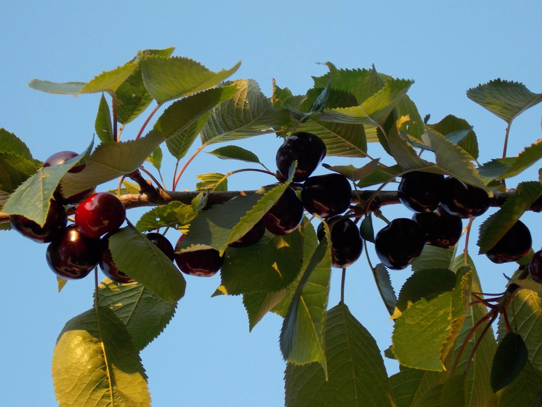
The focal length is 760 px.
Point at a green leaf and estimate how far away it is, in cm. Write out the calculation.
Location: (308, 312)
Opposite edges: (298, 364), (324, 223)
Size in the image = sqrt((324 - 298)^2 + (364 - 223)^2) = 143 px
Real size ≈ 5.7 cm
Distance from the camera = focal length * real size / size in the image = 760 * 5.7 / 143 = 30.3 cm
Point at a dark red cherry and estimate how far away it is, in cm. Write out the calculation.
Location: (45, 230)
Opposite edges: (13, 228), (67, 220)
Size in the image = sqrt((67 - 13)^2 + (228 - 220)^2) = 55 px
Real size ≈ 2.4 cm
Distance from the camera = focal length * real size / size in the image = 760 * 2.4 / 55 = 33.2 cm
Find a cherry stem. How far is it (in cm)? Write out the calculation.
Location: (479, 341)
Opposite edges: (463, 372), (495, 313)
Size in the image = sqrt((495 - 463)^2 + (372 - 313)^2) = 67 px
Real size ≈ 3.3 cm
Distance from the camera = focal length * real size / size in the image = 760 * 3.3 / 67 = 37.4 cm
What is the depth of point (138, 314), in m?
0.382
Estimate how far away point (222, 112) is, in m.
0.372
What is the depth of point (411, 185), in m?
0.351
